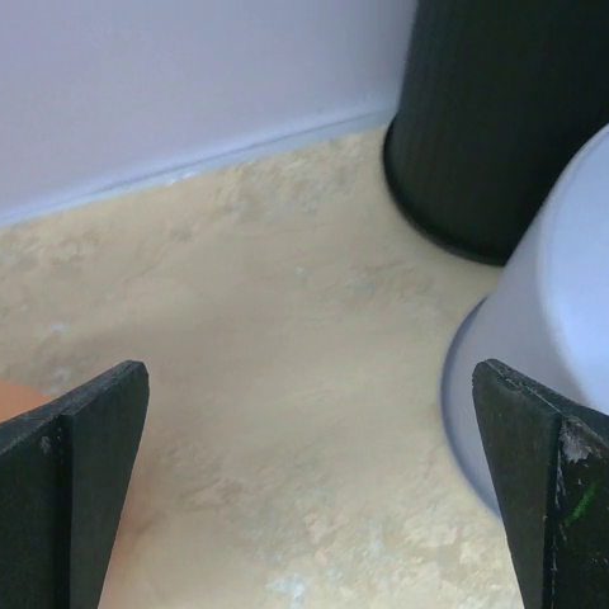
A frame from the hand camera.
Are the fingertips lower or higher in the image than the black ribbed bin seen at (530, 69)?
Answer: lower
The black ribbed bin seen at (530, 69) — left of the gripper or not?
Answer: no
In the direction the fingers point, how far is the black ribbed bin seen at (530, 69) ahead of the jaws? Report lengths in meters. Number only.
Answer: 0.246
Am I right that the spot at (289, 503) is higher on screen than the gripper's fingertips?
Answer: no
